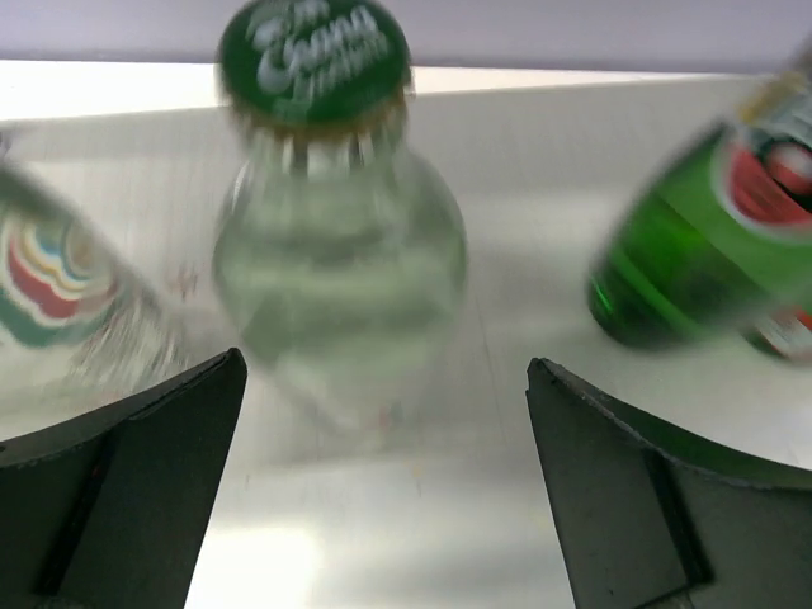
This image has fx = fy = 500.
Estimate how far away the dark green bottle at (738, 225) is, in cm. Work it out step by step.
True span ~ 5.9 cm
Edges: (681, 156), (797, 296)
Apparent span = sqrt((797 - 681)**2 + (296 - 156)**2) = 182 px
Distance from the camera = focal length * true span / apparent span = 500 * 5.9 / 182 = 16.2 cm
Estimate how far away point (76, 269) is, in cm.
13.2
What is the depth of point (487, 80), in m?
0.371
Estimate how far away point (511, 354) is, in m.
0.229
